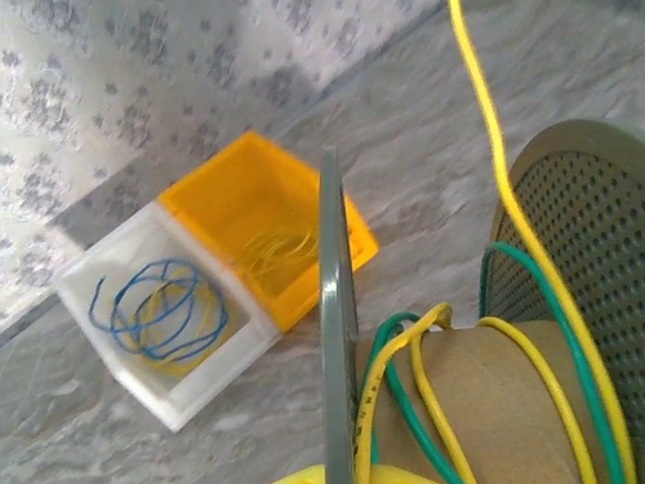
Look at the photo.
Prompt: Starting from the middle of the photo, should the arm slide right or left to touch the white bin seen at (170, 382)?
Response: left

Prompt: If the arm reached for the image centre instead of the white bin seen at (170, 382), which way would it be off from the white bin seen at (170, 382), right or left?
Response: right

